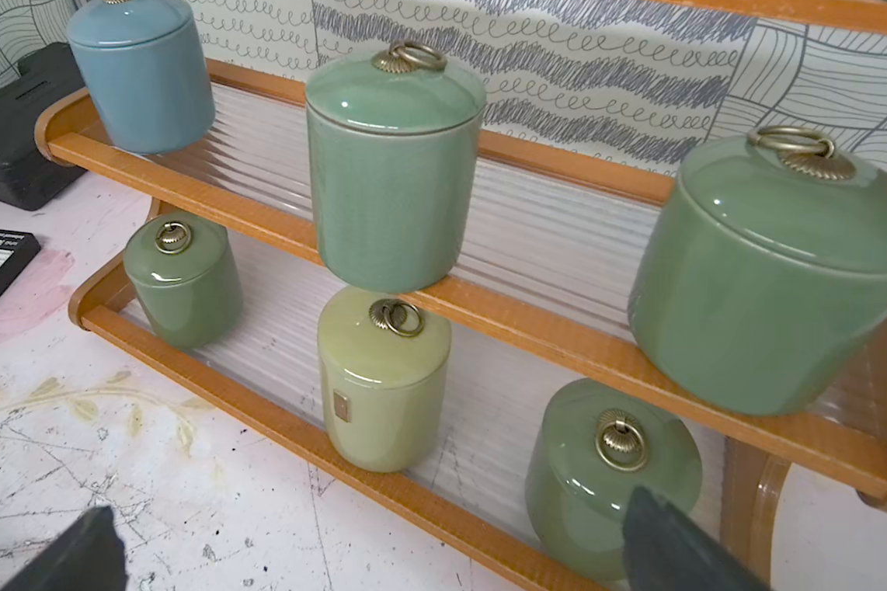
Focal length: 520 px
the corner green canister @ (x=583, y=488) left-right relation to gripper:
right
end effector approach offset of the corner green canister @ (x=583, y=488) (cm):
11.1
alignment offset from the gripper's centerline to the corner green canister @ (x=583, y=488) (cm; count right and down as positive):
(10.1, 12.6)
